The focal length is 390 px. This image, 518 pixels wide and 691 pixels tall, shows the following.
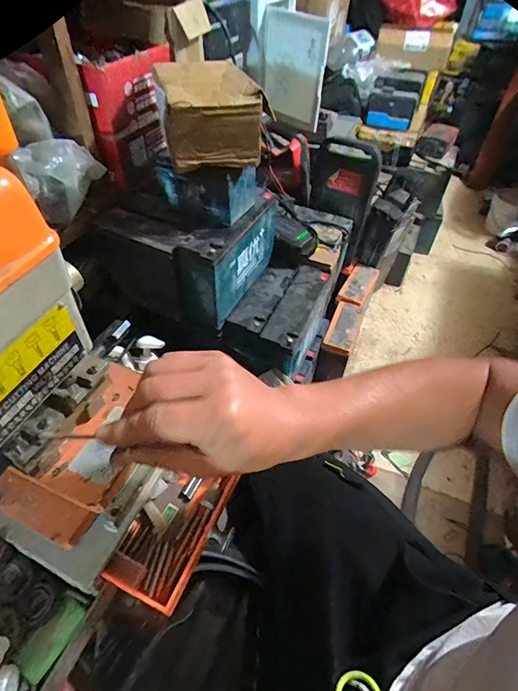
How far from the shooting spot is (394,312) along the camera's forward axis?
50.46 inches

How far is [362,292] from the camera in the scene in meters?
1.105

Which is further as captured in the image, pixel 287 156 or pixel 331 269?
pixel 287 156

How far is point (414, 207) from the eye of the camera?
105.4 cm

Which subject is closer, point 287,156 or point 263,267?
point 263,267

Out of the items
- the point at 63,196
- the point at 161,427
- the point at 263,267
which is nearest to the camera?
the point at 161,427

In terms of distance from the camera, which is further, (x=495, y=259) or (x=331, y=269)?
(x=495, y=259)

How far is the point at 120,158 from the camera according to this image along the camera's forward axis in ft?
2.327

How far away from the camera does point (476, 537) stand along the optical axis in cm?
81.2

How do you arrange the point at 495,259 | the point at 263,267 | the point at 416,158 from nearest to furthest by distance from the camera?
1. the point at 263,267
2. the point at 416,158
3. the point at 495,259

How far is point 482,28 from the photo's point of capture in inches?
63.64

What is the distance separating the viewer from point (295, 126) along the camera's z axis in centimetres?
101.5

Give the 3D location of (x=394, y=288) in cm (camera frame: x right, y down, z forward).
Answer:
(46.9, -19.7, 134.7)

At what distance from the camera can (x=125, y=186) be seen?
742 millimetres

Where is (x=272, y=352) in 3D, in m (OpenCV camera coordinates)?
(0.028, 0.015, 0.783)

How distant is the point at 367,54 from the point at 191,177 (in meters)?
1.003

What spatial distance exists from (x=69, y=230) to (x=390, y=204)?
797 mm

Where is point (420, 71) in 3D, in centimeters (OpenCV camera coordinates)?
(51.1, -86.6, 123.3)

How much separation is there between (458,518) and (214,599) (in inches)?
23.44

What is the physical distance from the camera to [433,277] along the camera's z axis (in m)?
1.385

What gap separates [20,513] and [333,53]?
150.5cm

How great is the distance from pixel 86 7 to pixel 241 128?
1.475 feet

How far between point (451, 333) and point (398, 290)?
0.231 metres
